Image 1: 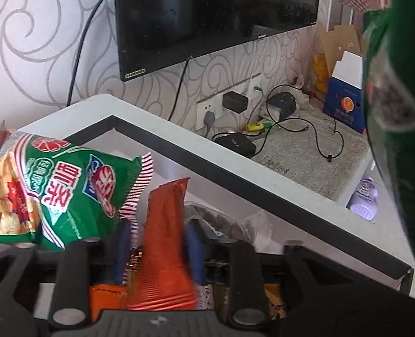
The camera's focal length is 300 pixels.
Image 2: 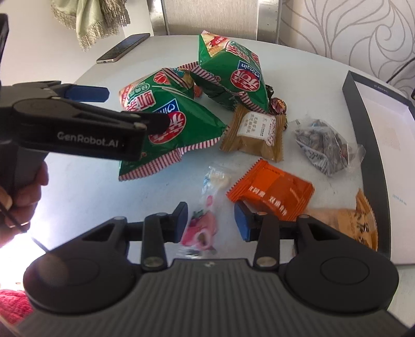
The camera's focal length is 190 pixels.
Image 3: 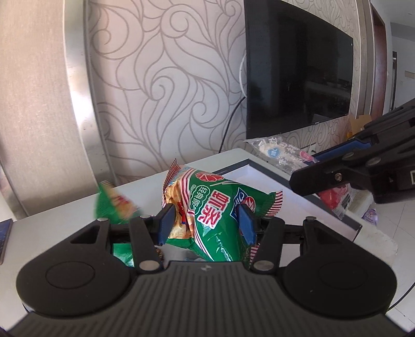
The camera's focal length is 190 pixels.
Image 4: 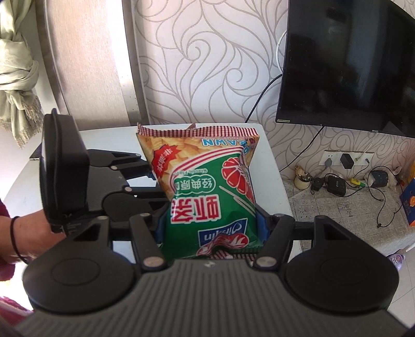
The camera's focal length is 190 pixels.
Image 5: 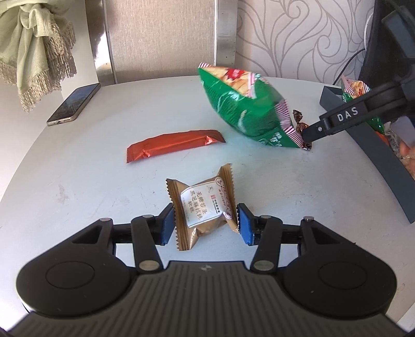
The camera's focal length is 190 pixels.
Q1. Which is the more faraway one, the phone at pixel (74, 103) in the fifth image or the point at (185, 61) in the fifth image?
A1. point at (185, 61) in the fifth image

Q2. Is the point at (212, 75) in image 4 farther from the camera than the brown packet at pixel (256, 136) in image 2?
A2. yes

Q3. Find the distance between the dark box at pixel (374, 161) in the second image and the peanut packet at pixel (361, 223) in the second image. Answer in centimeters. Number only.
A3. 8.8

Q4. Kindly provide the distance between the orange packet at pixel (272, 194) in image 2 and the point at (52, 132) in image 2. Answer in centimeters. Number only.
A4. 16.7

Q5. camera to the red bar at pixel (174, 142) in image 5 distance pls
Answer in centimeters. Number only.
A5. 22.3

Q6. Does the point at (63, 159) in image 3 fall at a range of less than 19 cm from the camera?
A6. no

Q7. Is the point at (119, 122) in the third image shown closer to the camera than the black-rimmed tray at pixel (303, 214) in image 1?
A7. no

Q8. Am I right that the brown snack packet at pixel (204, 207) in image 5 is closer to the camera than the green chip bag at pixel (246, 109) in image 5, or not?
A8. yes

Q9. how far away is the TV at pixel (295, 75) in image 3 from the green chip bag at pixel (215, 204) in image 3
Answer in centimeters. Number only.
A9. 70.2

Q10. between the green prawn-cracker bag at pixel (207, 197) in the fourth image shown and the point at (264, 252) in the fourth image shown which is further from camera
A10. green prawn-cracker bag at pixel (207, 197) in the fourth image shown

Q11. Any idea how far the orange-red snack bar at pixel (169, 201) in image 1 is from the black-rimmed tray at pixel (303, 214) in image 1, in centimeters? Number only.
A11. 10.5

